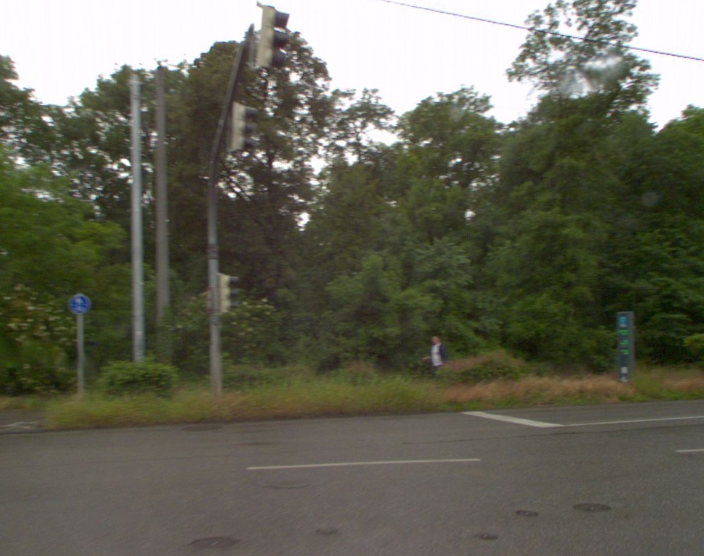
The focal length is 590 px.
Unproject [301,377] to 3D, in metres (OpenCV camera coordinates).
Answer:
(-1.24, 2.36, 13.80)

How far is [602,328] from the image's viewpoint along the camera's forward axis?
22934 millimetres

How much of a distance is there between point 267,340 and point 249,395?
864 cm

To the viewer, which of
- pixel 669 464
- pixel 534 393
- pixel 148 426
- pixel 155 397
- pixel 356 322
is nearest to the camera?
pixel 669 464

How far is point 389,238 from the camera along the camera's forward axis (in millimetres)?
33061

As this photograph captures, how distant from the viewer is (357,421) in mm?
12127

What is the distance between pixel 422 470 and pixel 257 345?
14850mm

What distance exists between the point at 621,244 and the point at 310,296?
12920mm

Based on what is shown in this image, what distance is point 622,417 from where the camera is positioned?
12.0 metres

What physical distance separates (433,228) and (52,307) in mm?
19568

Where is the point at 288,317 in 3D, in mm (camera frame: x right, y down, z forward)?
(-2556, 1566, 22778)

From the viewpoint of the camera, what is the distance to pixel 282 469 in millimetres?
6911

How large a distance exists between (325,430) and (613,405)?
26.4 feet

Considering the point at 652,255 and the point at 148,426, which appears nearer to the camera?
the point at 148,426

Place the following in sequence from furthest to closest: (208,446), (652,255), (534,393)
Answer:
(652,255) → (534,393) → (208,446)

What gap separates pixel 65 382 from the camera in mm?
17023

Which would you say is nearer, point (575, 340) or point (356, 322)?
point (356, 322)

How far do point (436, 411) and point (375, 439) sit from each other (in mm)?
4669

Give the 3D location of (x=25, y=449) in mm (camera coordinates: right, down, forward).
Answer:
(-5131, 2640, 8550)

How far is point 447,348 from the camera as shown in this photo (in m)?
18.1

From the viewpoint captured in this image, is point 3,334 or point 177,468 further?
point 3,334

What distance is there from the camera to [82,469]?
6.82 m

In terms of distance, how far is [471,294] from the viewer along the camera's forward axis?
75.7 feet
